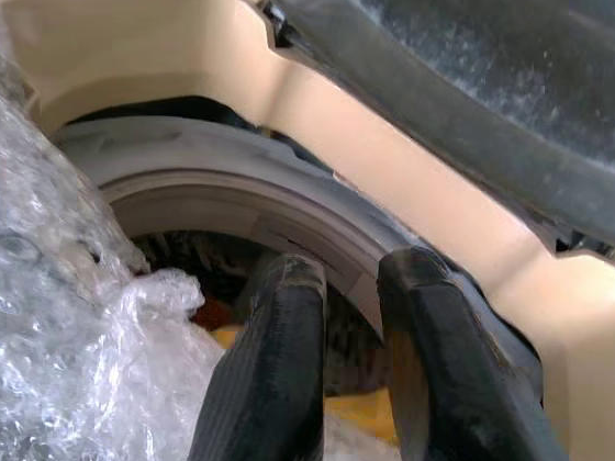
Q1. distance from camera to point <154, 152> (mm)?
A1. About 395 mm.

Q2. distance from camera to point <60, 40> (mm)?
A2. About 279 mm.

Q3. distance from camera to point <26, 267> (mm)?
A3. About 118 mm.

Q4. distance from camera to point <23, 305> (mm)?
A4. About 113 mm.

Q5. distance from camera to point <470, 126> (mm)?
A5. About 342 mm.

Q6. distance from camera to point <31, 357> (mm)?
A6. About 109 mm.

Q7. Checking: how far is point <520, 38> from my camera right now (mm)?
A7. About 330 mm.

